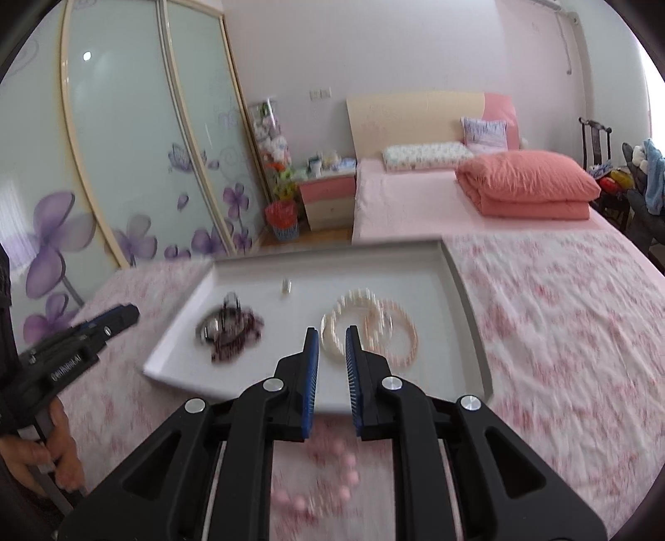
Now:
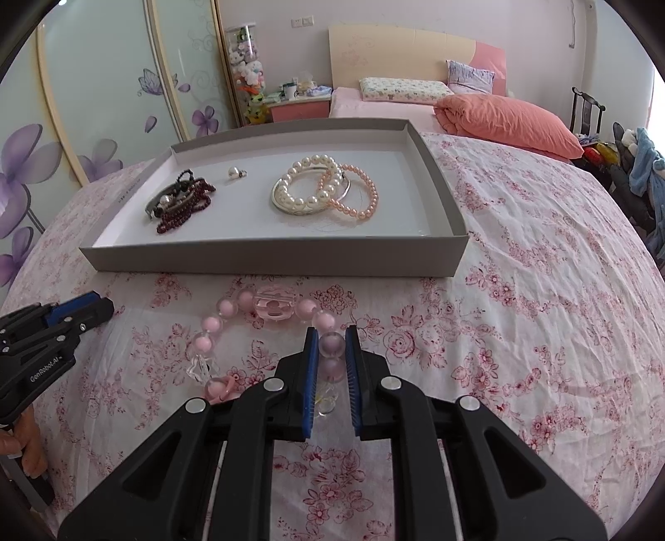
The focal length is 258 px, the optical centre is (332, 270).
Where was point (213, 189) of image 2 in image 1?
[262, 324]
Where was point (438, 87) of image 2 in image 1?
[457, 150]
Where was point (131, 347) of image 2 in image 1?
hidden
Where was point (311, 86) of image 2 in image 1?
[336, 161]
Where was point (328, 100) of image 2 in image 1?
[354, 175]
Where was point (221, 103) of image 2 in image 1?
[250, 179]
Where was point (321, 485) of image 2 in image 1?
moved
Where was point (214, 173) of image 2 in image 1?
[259, 298]
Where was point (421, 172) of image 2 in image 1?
[456, 303]
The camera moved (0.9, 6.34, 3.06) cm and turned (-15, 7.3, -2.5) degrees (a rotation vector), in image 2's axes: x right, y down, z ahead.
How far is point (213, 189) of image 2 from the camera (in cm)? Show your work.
In image 1: (262, 324)
Lens distortion: too large to triangulate
Depth by eye ≈ 22.7 cm
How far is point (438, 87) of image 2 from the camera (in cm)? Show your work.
In image 1: (457, 150)
Lens distortion: too large to triangulate
Depth by eye ≈ 135.1 cm
